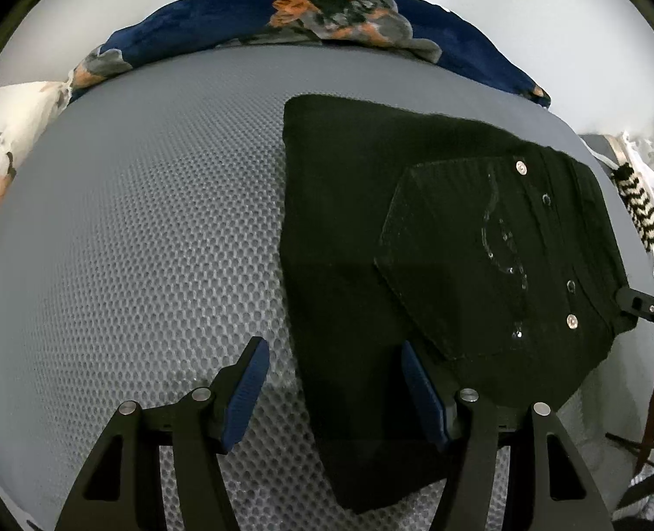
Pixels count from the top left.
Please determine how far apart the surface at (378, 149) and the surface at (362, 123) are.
around 0.028 meters
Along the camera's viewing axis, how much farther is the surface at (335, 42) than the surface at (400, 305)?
around 0.201 meters
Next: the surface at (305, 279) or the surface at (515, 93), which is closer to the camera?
the surface at (305, 279)
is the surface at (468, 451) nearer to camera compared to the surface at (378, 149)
yes
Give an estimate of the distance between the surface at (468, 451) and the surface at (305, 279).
around 0.108 meters
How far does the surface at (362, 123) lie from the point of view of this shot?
around 0.175 meters
